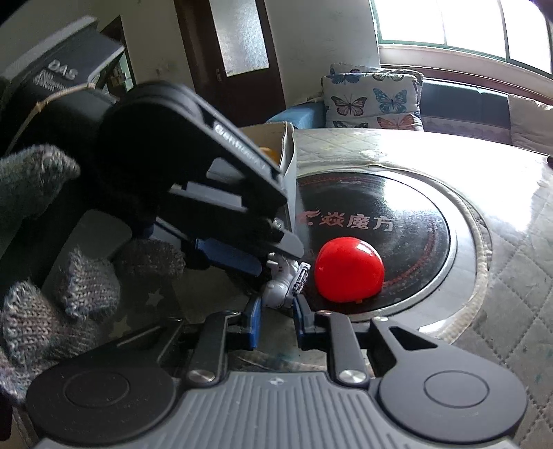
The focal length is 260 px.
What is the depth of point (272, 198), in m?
0.118
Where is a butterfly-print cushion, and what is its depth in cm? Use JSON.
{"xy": [356, 97], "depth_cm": 131.6}
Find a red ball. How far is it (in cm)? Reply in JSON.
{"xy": [348, 265], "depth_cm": 17.2}
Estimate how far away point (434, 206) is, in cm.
24.3
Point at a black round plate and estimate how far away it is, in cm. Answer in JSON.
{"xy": [373, 208], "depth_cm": 25.9}
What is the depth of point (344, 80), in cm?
131.1
